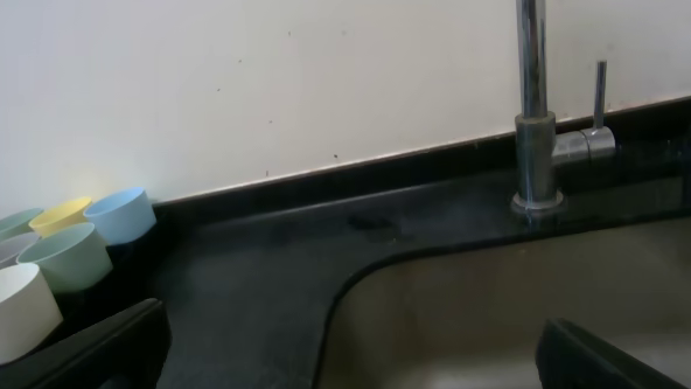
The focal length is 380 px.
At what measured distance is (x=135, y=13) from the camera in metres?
0.454

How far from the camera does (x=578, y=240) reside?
353mm

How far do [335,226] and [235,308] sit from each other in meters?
0.151

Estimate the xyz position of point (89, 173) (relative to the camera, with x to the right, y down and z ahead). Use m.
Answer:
(-0.368, -0.030, 0.553)

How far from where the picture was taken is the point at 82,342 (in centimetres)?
7.3

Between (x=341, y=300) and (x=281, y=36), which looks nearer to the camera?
(x=341, y=300)

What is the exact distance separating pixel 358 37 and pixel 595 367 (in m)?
0.426

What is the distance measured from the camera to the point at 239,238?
501mm

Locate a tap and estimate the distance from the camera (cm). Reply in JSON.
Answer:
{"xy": [534, 98], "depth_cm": 35.2}

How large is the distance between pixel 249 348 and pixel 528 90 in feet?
1.117

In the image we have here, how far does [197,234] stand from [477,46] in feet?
1.452

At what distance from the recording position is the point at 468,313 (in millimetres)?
385

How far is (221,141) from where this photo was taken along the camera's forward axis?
514 millimetres

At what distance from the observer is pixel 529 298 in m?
0.374

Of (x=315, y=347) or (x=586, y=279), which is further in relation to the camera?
(x=586, y=279)

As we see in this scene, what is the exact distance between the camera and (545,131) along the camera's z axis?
35.5 cm

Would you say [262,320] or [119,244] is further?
[119,244]

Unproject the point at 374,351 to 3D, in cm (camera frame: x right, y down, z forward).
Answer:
(2.7, 15.0, 36.4)
